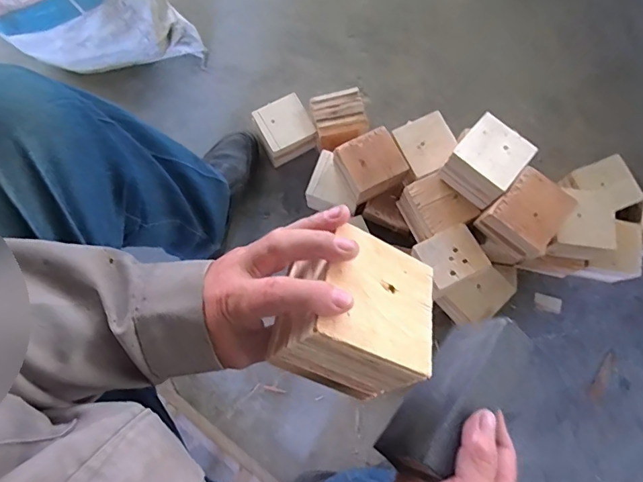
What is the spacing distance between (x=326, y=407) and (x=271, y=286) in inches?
21.83

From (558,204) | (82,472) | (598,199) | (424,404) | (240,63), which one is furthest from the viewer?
(240,63)

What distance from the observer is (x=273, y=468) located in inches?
30.41

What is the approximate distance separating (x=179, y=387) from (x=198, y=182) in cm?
39.4

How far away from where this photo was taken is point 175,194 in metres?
0.632

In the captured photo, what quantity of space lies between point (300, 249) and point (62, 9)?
0.741 meters

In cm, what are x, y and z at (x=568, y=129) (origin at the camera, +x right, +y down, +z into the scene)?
(49.6, -22.4, 93.6)

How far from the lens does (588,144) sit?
0.924 meters

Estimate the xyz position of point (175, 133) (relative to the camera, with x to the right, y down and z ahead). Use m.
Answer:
(-0.302, -0.223, 0.932)

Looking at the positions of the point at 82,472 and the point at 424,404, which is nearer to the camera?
the point at 82,472

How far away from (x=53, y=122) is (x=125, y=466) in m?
0.292

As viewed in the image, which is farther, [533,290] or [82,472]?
[533,290]

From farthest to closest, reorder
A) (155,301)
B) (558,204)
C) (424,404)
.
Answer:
1. (558,204)
2. (424,404)
3. (155,301)

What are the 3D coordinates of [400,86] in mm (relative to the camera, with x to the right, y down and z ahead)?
(167, -326, 970)

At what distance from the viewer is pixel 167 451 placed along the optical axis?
275mm

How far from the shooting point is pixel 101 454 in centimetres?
25.4

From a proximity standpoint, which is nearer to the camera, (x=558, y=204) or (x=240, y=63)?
(x=558, y=204)

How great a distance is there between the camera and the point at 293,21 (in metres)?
0.977

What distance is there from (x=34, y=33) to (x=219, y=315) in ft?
2.518

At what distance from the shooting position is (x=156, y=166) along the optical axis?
23.16 inches

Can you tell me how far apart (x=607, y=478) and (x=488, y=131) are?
59.9 cm

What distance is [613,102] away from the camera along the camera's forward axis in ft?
3.148

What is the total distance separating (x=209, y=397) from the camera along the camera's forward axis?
0.837 m
